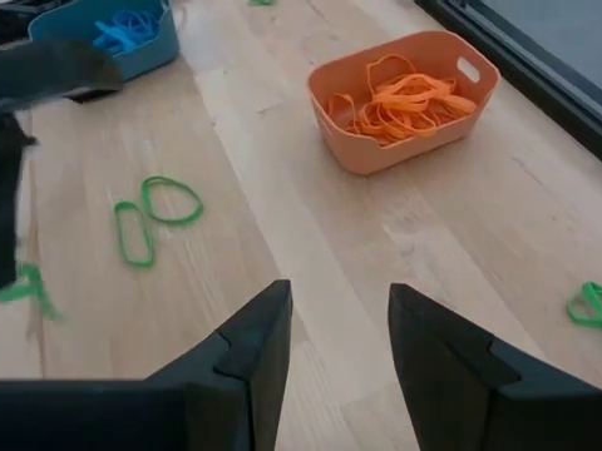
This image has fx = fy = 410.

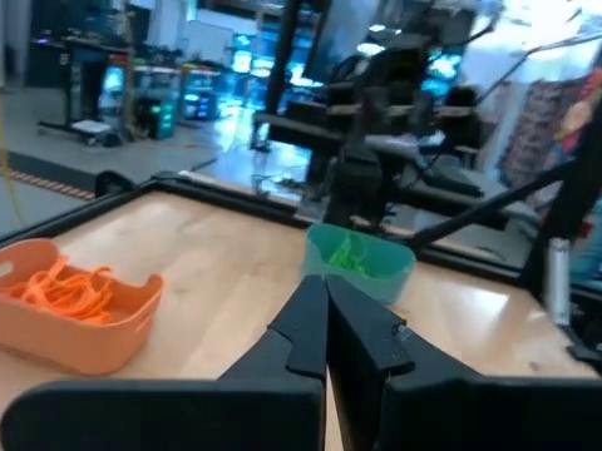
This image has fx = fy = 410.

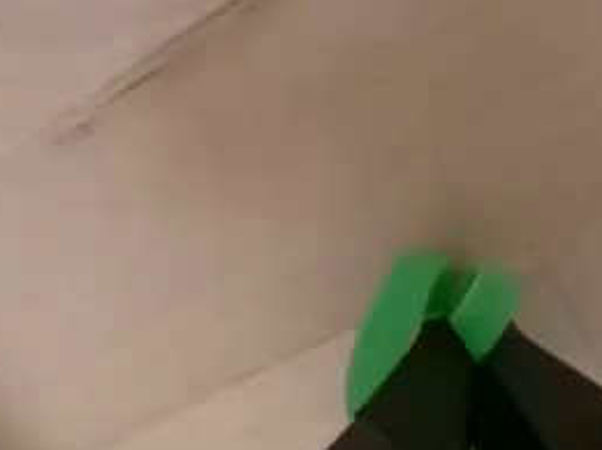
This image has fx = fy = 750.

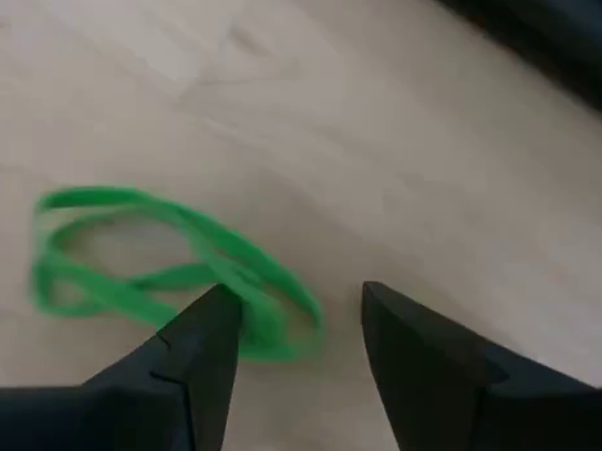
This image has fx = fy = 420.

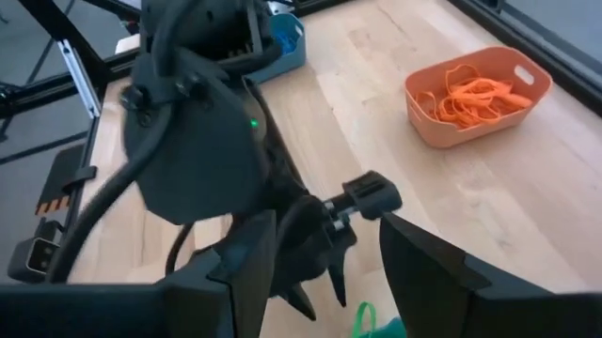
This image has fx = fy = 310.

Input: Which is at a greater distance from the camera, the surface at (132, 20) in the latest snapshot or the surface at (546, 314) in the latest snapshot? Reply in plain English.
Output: That would be the surface at (132, 20) in the latest snapshot.
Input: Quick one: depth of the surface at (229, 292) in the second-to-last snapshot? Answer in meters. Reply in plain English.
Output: 0.101 m from the camera.
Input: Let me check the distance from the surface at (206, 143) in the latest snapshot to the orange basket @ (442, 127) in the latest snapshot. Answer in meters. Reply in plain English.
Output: The distance is about 0.301 m.
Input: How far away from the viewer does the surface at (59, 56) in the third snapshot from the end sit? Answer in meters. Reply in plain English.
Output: The camera is 0.102 m from the surface at (59, 56) in the third snapshot from the end.
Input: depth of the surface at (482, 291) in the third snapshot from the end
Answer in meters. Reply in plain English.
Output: Close to 0.101 m.
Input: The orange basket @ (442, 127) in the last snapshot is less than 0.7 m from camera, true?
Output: Yes.
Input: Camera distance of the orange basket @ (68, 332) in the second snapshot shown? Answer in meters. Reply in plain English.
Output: About 0.304 m from the camera.
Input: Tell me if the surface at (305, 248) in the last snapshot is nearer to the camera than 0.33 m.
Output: Yes.
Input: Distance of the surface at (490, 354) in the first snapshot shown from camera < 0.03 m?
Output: No.
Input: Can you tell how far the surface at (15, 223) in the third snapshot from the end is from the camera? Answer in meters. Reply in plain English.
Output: 0.115 m or so.
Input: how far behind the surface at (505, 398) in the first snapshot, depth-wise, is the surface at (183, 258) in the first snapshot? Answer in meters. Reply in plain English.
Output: Just about 0.286 m.
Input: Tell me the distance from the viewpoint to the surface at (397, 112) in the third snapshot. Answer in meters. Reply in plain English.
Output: About 0.095 m from the camera.
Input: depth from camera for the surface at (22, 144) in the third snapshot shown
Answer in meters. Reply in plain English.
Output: Roughly 0.109 m from the viewpoint.
